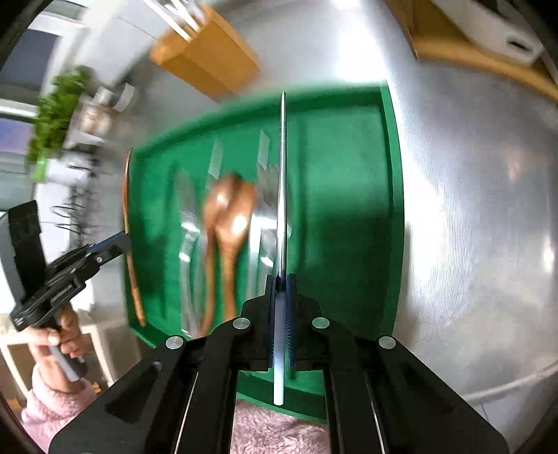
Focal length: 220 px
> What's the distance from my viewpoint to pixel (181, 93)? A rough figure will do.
The estimated depth of pixel (181, 93) from the camera is 11 inches.
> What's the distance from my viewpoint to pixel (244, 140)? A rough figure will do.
The estimated depth of pixel (244, 140) from the camera is 8 inches.
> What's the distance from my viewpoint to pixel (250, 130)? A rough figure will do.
The estimated depth of pixel (250, 130) from the camera is 8 inches.
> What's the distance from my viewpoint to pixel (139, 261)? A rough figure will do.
The estimated depth of pixel (139, 261) from the camera is 10 inches.
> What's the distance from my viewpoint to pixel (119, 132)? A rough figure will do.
The estimated depth of pixel (119, 132) from the camera is 15 inches.
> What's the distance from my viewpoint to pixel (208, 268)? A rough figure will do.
The estimated depth of pixel (208, 268) from the camera is 8 inches.
